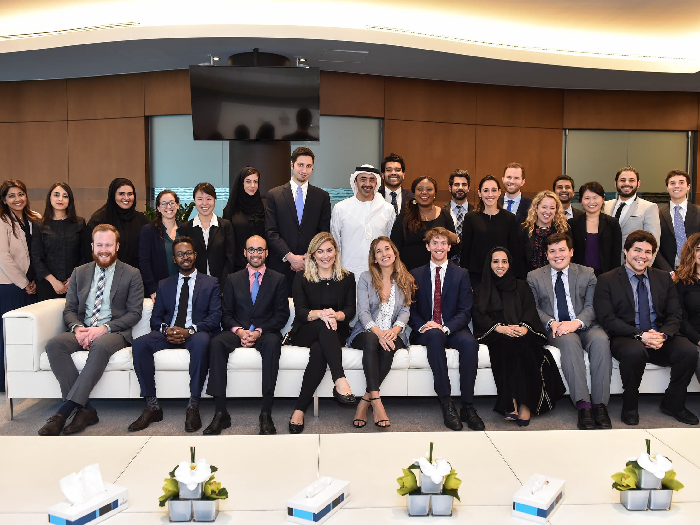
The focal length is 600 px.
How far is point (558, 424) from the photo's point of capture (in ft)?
13.9

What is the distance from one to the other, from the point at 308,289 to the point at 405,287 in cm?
74

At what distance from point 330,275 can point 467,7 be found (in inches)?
140

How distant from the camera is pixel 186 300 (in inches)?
179

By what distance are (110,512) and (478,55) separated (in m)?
5.99

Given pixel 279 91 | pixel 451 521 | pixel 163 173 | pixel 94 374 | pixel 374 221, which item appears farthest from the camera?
pixel 163 173

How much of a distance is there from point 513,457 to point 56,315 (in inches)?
140

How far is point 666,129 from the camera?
27.8 ft

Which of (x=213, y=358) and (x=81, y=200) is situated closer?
(x=213, y=358)

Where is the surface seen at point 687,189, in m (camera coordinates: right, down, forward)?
(3.09, -0.67, 5.42)

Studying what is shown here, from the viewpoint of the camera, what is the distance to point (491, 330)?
4.48 meters

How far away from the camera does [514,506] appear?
212 centimetres

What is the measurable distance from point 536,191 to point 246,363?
559 cm

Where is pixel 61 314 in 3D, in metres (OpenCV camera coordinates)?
(-2.22, 0.40, 4.67)

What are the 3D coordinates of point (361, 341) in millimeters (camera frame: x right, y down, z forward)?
(88, 574, 4366)

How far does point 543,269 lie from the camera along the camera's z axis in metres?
4.69

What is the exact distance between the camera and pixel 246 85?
6679 millimetres

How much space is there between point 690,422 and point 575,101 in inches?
214

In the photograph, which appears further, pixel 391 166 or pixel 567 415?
pixel 391 166

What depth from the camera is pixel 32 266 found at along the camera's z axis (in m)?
5.17

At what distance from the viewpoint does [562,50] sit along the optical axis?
7.12 m

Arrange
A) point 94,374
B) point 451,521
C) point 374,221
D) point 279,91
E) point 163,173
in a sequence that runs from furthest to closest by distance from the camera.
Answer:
point 163,173, point 279,91, point 374,221, point 94,374, point 451,521
